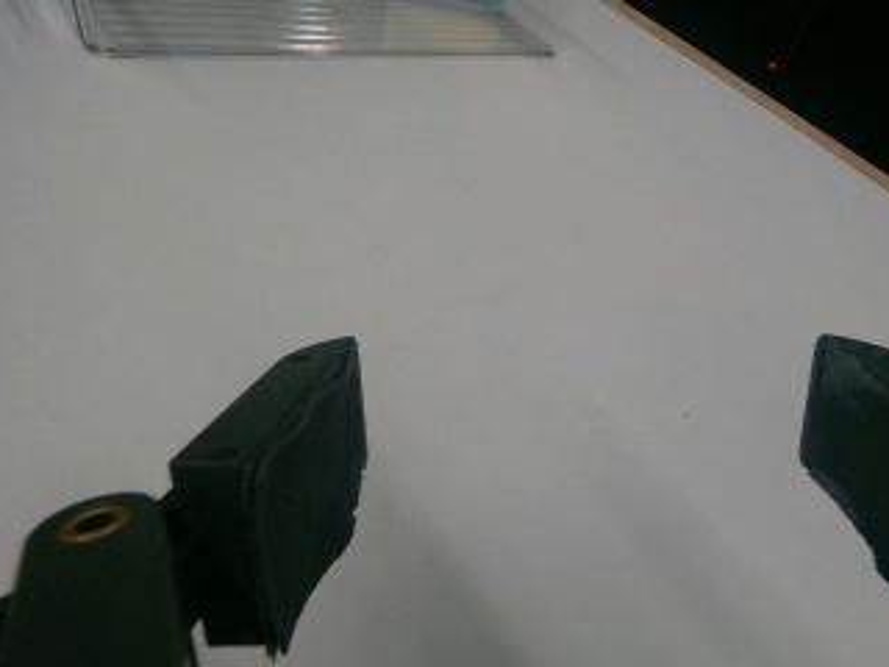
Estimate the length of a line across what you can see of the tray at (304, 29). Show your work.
Real size ≈ 24.9 cm
Opposite edges: (79, 29), (529, 29)
Size in pixels = 529 - 79 = 450 px
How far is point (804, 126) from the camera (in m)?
0.499
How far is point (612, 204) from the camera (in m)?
0.274
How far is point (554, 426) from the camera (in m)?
0.176
